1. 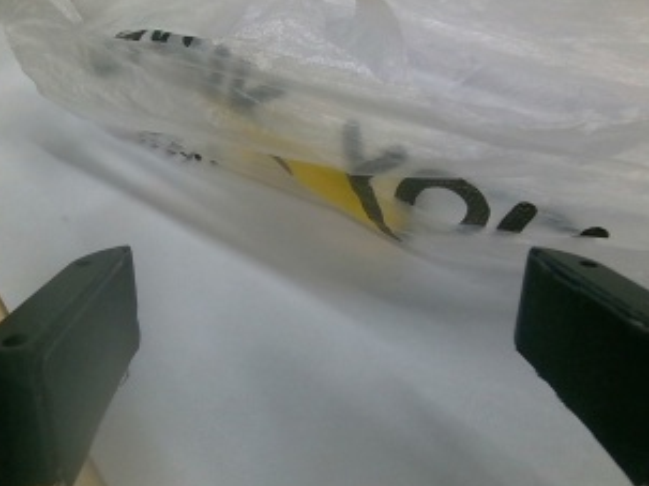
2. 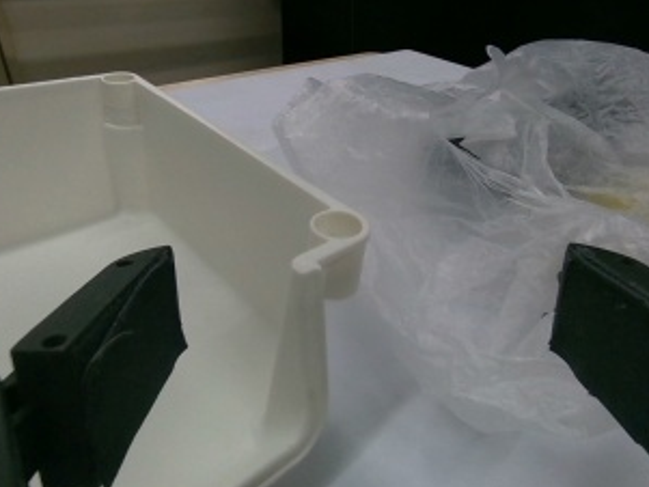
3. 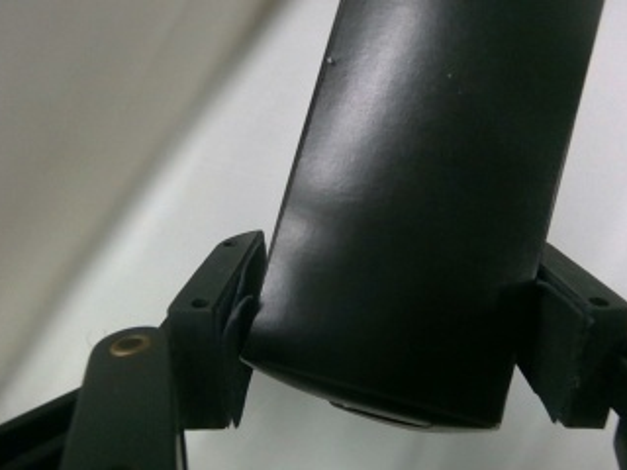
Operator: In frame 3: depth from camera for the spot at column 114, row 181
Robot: Approximately 13.3 centimeters.
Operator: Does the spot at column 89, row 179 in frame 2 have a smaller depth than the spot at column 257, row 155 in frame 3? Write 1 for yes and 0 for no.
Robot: 0
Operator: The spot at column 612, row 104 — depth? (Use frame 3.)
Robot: Approximately 13.1 centimeters.
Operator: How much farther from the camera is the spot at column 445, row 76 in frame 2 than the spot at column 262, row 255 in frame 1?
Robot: 38.8 centimeters.
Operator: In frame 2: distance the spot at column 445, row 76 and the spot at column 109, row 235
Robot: Approximately 45.0 centimeters.
